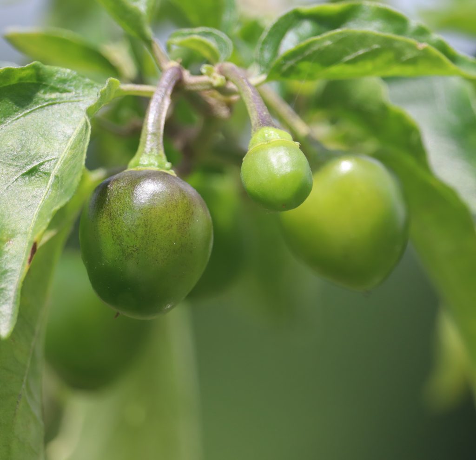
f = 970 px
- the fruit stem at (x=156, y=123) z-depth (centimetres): 12.8
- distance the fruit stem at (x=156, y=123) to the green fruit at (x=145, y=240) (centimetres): 1.8
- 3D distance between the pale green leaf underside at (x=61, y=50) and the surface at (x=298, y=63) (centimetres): 5.4
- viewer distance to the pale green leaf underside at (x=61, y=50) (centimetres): 17.2
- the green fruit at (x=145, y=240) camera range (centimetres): 11.9
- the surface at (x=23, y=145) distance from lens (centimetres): 12.2
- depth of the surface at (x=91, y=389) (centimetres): 18.8
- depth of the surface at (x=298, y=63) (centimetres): 13.6
